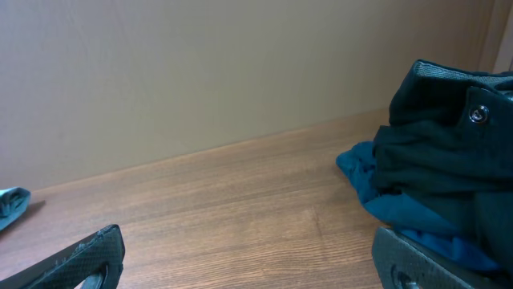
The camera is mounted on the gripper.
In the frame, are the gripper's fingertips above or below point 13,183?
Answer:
below
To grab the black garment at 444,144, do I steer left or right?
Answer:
right
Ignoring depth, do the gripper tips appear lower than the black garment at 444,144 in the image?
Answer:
yes
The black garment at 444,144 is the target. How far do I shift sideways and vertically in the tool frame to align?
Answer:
right by 162 mm; down by 21 mm
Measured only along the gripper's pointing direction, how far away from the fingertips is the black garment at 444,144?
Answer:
129 mm
